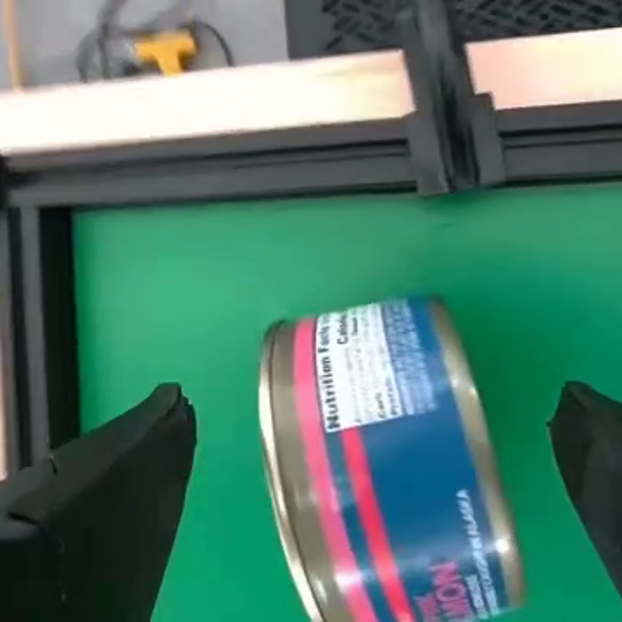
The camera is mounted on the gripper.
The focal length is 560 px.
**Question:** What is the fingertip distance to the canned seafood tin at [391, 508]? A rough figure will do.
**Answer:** Estimated at 0.02 metres.

